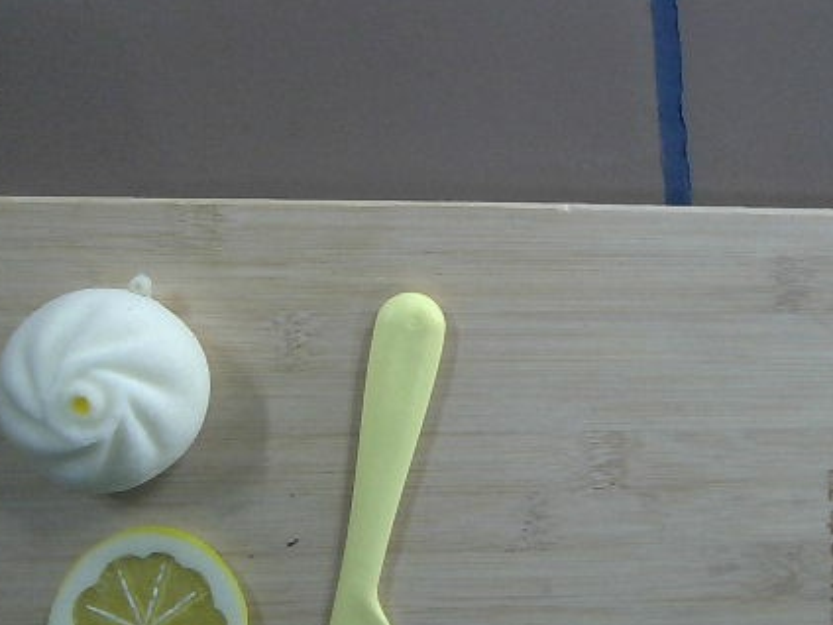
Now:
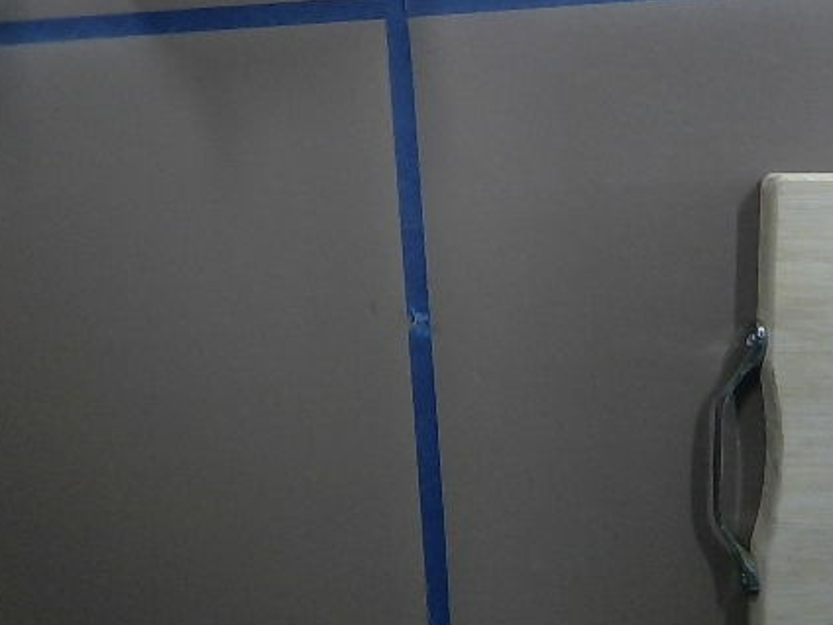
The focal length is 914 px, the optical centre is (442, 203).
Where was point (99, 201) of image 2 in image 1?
out of view
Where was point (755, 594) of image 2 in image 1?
out of view
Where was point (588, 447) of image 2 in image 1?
out of view
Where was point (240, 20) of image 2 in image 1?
out of view
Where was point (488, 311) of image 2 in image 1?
out of view
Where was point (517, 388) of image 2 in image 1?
out of view
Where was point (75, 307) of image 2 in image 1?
out of view
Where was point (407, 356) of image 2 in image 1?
out of view
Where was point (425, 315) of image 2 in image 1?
out of view
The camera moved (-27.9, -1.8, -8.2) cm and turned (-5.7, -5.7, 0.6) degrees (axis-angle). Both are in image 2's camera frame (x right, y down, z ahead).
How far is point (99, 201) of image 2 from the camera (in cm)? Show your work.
Match in image 1: out of view, so can't triangulate
Depth by eye ~ 39.3 cm
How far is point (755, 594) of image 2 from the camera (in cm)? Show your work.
Match in image 1: out of view, so can't triangulate
Depth by eye ~ 38.9 cm
